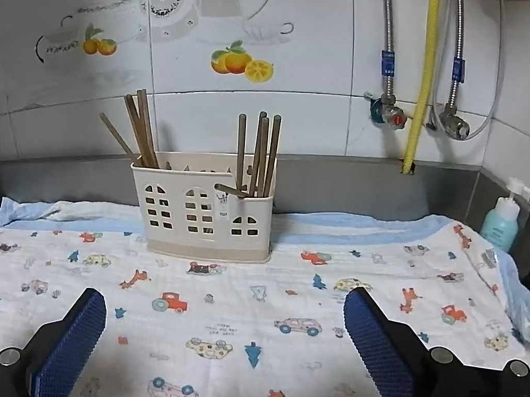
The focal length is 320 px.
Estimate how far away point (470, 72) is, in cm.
40.9
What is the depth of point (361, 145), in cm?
51.6
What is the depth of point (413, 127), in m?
0.473
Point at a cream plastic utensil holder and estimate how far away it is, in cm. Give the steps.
Location: (193, 220)
Edges: (139, 203), (272, 209)
Span in pixels = sqrt((272 - 139)^2 + (209 - 203)^2) = 133 px
Actual span ≈ 18.9 cm
Depth = focal length * actual span / span in pixels = 320 * 18.9 / 133 = 45.5 cm
